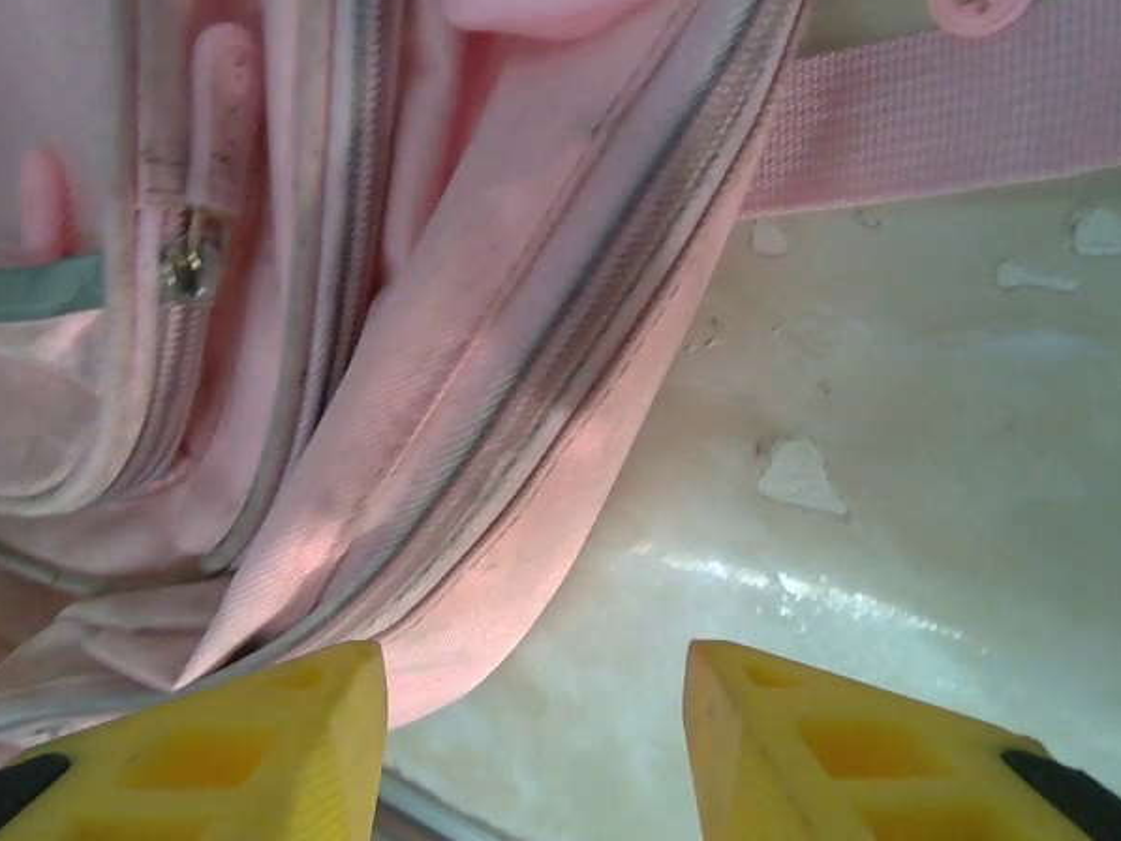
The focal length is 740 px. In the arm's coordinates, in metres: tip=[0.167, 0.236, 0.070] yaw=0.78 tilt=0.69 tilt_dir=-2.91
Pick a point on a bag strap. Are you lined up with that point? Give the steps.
Bag strap: at (926, 113)
Spot straight below the gripper: (713, 553)
Error right in the image ≈ 0.032 m
Error up in the image ≈ 0.077 m
Image right, in the arm's axes = (cos(yaw), sin(yaw)) = (cos(0.78), sin(0.78)) = (0.711, 0.703)
Image up, in the arm's axes = (-sin(yaw), cos(yaw)) = (-0.703, 0.711)
Move = error right × image right + error up × image up = 0.032 × (0.711, 0.703) + 0.077 × (-0.703, 0.711) = (-0.031, 0.077) m
Target = tip + move = (0.167, 0.236) + (-0.031, 0.077) = (0.136, 0.313) m
Length of the move = √((-0.031)² + 0.077²) = 0.083 m
Lined up (within 0.02 m)? 0.083 ≥ 0.02, so no
